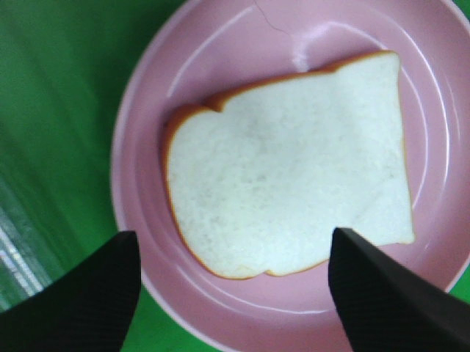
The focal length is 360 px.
> Taking the camera as the origin, where is the bread? Express it as x, y, z in inches along x right, y down, z forward.
(1.0, 0.0, 6.9)
